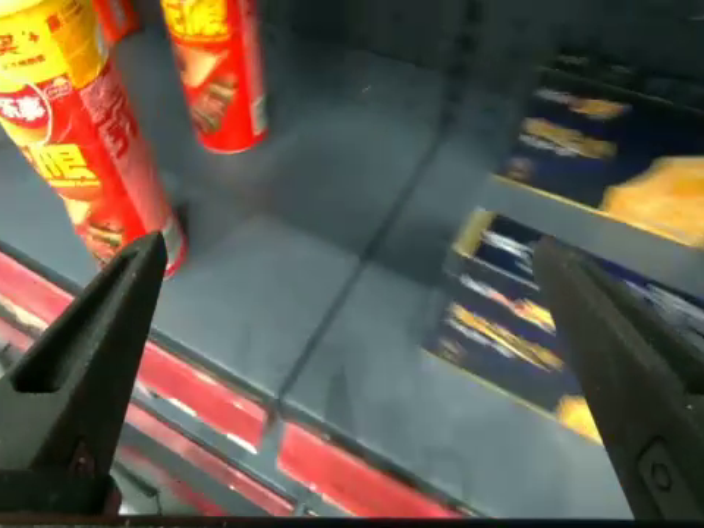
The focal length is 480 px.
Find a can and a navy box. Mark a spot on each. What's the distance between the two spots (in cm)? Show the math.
Can: at (211, 24), depth ≈ 33.4 cm
Navy box: at (659, 151), depth ≈ 32.8 cm
Gap in the image plane ≈ 32.1 cm
Depth gap = 33.4 - 32.8 = 0.6 cm
Straight-line distance = √(gap in the image plane² + depth gap²) = √(32.1² + 0.6²) = 32.1 cm
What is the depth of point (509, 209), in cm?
39.4
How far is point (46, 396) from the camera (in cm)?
7.5
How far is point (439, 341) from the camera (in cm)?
30.1
